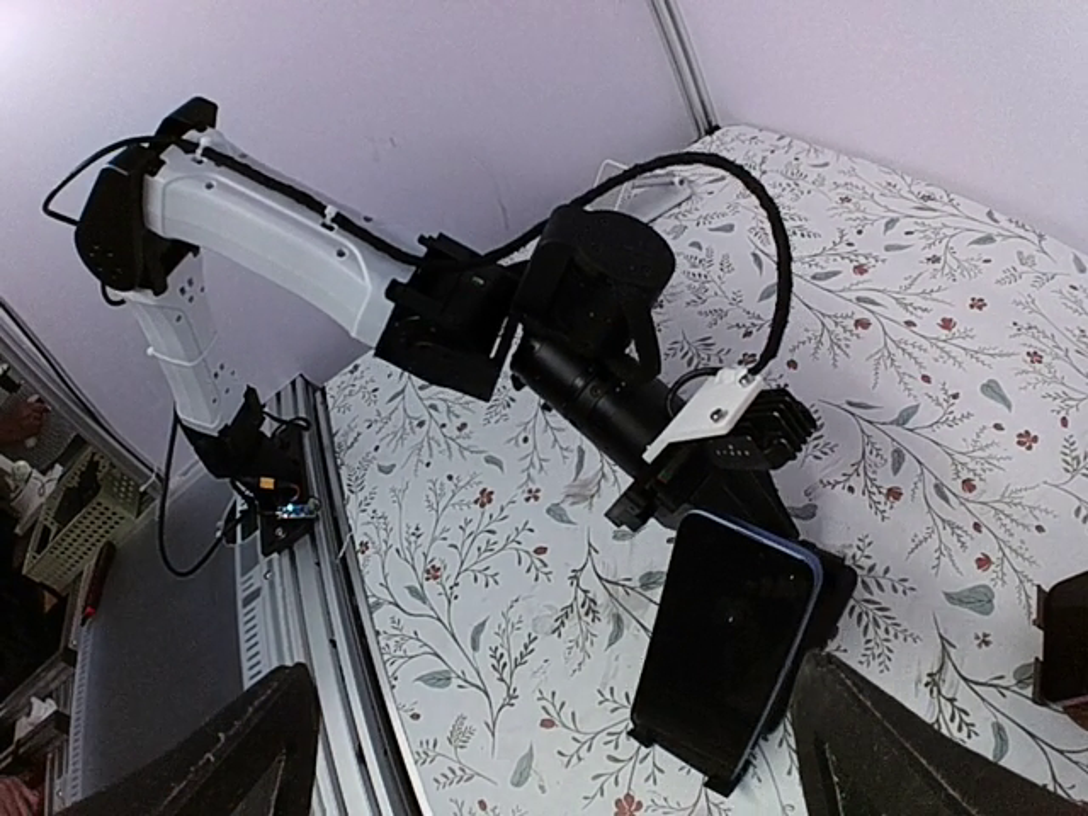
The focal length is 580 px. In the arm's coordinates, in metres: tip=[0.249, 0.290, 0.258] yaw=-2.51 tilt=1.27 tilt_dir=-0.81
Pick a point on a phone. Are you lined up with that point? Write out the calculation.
Phone: at (742, 585)
Going straight down, the gripper lands at: (735, 803)
Offset right in the picture ≈ 0.031 m
Offset up in the picture ≈ 0.083 m
Picture right, in the arm's axes = (cos(yaw), sin(yaw)) = (cos(-2.51), sin(-2.51)) = (-0.807, -0.590)
Picture up, in the arm's axes = (-sin(yaw), cos(yaw)) = (0.590, -0.807)
Move = offset right · picture right + offset up · picture up = 0.031 · (-0.807, -0.590) + 0.083 · (0.590, -0.807) = (0.024, -0.085) m
Goal = tip + move = (0.249, 0.290) + (0.024, -0.085) = (0.273, 0.205) m
Distance to move = √(0.024² + (-0.085)²) = 0.088 m
Lined up (within 0.02 m)? 0.088 ≥ 0.02, so no
